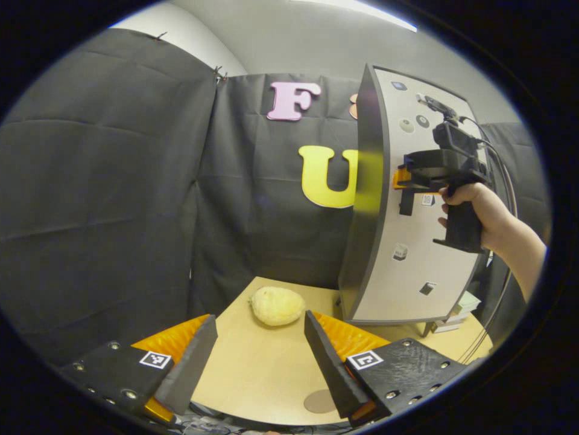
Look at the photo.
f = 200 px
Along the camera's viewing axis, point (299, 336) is 0.552 m out.
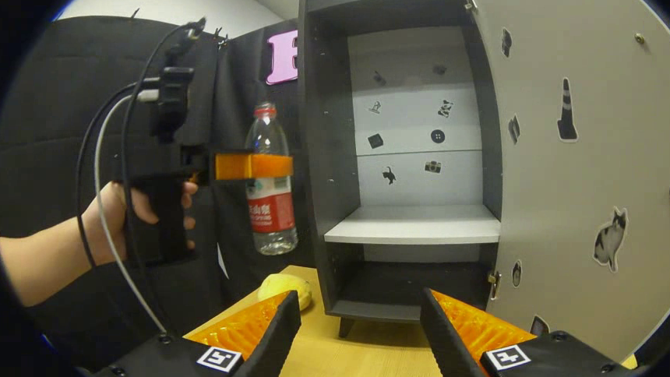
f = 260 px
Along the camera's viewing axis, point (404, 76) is 0.645 m out.
